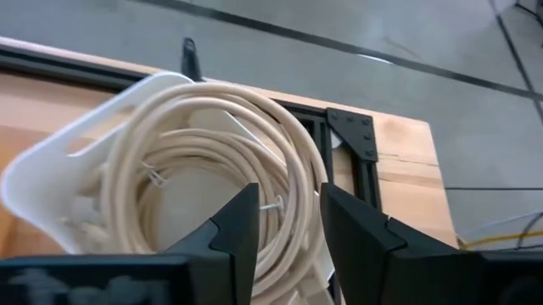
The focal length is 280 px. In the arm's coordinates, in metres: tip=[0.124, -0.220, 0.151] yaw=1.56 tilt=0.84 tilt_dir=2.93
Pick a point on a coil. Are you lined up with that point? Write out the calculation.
Coil: at (215, 191)
Where the gripper would land if lowered straight down: (241, 249)
Gap right in the picture ≈ -0.029 m
Gap up in the picture ≈ 0.032 m
Picture right, in the arm's axes = (cos(yaw), sin(yaw)) = (cos(1.56), sin(1.56)) = (0.011, 1.000)
Picture up, in the arm's axes = (-sin(yaw), cos(yaw)) = (-1.000, 0.011)
Move = gap right × picture right + gap up × picture up = -0.029 × (0.011, 1.000) + 0.032 × (-1.000, 0.011) = (-0.032, -0.029) m
New position = tip + move = (0.124, -0.220) + (-0.032, -0.029) = (0.092, -0.249) m
Distance to move = √((-0.032)² + (-0.029)²) = 0.043 m
Lined up (within 0.02 m)? 0.043 ≥ 0.02, so no
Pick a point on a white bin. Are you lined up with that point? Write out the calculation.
White bin: at (39, 183)
Where the gripper would land if lowered straight down: (241, 249)
Gap right in the picture ≈ -0.140 m
Gap up in the picture ≈ 0.026 m
Picture right, in the arm's axes = (cos(yaw), sin(yaw)) = (cos(1.56), sin(1.56)) = (0.011, 1.000)
Picture up, in the arm's axes = (-sin(yaw), cos(yaw)) = (-1.000, 0.011)
Move = gap right × picture right + gap up × picture up = -0.140 × (0.011, 1.000) + 0.026 × (-1.000, 0.011) = (-0.028, -0.140) m
New position = tip + move = (0.124, -0.220) + (-0.028, -0.140) = (0.096, -0.360) m
Distance to move = √((-0.028)² + (-0.140)²) = 0.143 m
Lined up (within 0.02 m)? 0.143 ≥ 0.02, so no
